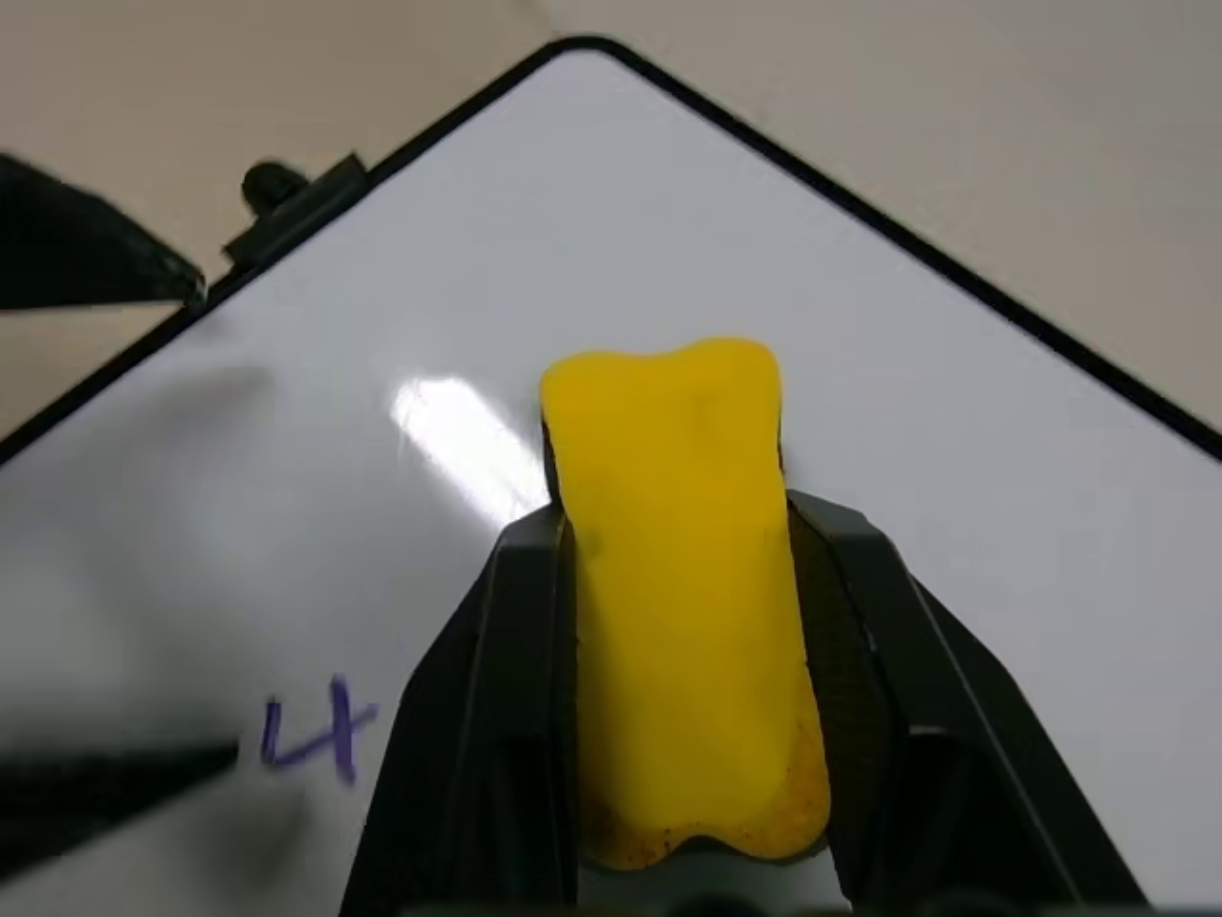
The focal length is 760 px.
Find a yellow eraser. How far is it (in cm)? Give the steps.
Location: (686, 610)
Opposite edges: (660, 353), (709, 836)
Apparent size = √((709 − 660)² + (836 − 353)²) = 485 px
Physical size ≈ 6.1 cm
Distance from the camera = focal length × physical size ÷ apparent size = 760 × 6.1 ÷ 485 = 9.6 cm
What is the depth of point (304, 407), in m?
0.13
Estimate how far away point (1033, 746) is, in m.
0.06
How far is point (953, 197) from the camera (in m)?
0.14
